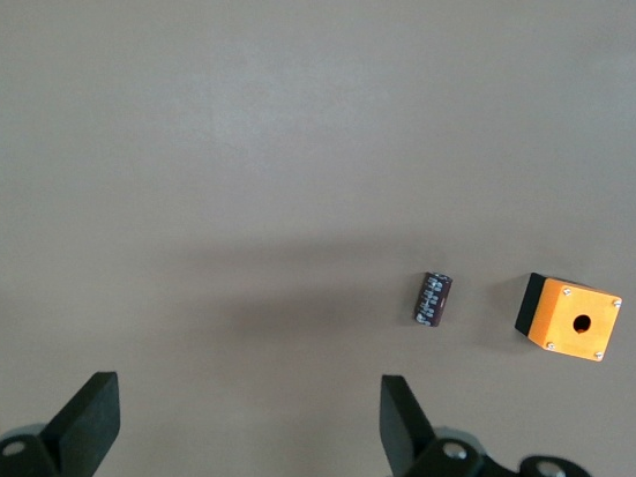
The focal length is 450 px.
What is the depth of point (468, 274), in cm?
55.4
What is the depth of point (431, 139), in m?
0.531
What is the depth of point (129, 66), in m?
0.518
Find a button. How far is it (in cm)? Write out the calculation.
Location: (582, 322)
Endpoints: (557, 351), (577, 284)
Size in the image = sqrt((577 - 557)^2 + (351 - 284)^2) = 70 px
Actual size: about 8.1 cm
Distance = focal length * actual size / size in the image = 450 * 8.1 / 70 = 52.1 cm
